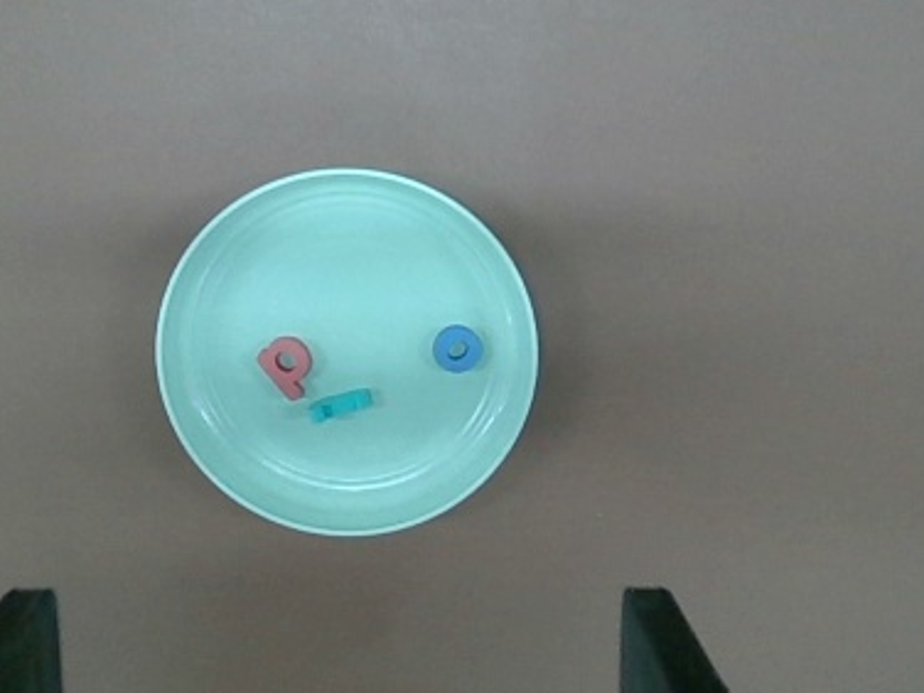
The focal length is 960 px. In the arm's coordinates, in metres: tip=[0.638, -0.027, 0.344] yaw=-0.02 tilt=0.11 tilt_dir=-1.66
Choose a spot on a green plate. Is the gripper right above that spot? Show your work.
Green plate: pixel (350, 261)
Spot straight below the gripper: (388, 238)
Gap right in the image ~ -0.021 m
Gap up in the image ~ -0.012 m
Image right, in the arm's axes = (cos(yaw), sin(yaw)) = (cos(-0.02), sin(-0.02)) = (1.000, -0.020)
Image up, in the arm's axes = (-sin(yaw), cos(yaw)) = (0.020, 1.000)
Move = gap right * image right + gap up * image up = -0.021 * (1.000, -0.020) + (-0.012) * (0.020, 1.000) = (-0.021, -0.012) m
New position = tip + move = (0.638, -0.027) + (-0.021, -0.012) = (0.617, -0.039) m
Distance to move = sqrt((-0.021)**2 + (-0.012)**2) = 0.024 m
Lined up (within 0.02 m)? 0.024 >= 0.02, so no
